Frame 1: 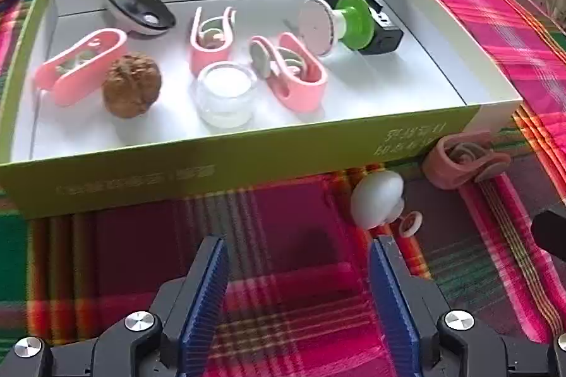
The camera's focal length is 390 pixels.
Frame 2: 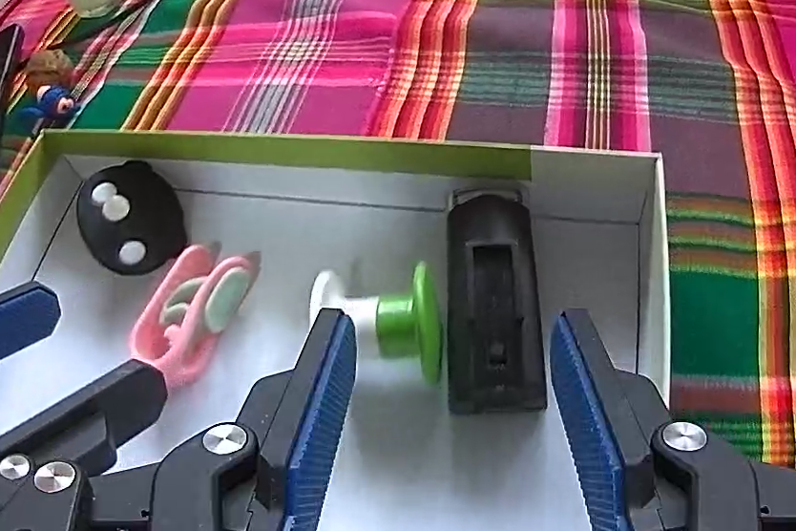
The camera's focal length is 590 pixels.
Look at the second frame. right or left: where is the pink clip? left
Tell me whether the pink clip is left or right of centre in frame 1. right
